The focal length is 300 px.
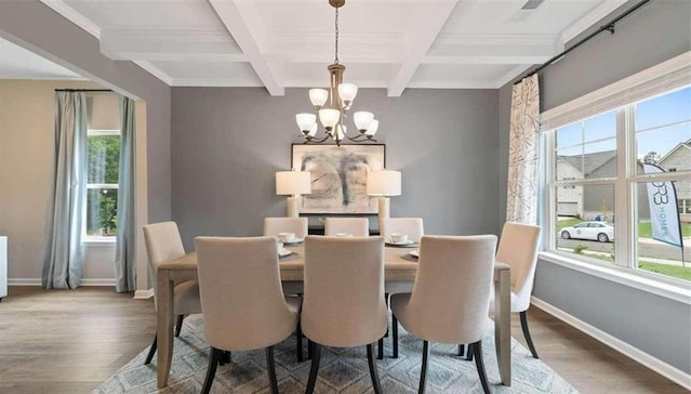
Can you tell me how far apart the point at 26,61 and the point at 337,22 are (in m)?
3.51

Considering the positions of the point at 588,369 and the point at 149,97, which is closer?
the point at 588,369

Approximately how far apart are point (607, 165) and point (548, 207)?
771mm

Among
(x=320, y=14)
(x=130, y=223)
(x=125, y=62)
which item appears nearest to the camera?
(x=320, y=14)

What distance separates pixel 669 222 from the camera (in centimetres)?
209

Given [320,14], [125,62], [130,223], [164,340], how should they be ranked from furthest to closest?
[130,223] → [125,62] → [320,14] → [164,340]

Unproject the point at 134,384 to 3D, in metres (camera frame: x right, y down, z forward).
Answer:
(-1.32, 1.17, 1.89)

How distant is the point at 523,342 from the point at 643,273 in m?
1.00

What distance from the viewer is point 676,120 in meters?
2.05

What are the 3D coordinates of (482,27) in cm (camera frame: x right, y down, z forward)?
(122, -150, 269)

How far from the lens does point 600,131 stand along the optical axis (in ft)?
8.64

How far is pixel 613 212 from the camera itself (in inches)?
98.4

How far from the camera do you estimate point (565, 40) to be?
285 centimetres

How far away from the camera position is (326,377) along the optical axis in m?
1.97

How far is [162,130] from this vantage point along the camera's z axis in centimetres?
380

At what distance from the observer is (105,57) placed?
2.85m

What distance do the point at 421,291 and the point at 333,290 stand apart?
1.63ft

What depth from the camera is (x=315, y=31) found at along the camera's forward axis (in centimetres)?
280

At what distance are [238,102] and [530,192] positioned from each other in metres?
3.65

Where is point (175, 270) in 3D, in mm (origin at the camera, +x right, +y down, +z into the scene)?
(-1026, 441, 1825)

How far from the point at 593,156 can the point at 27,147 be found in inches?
249

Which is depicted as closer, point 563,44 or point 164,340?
point 164,340
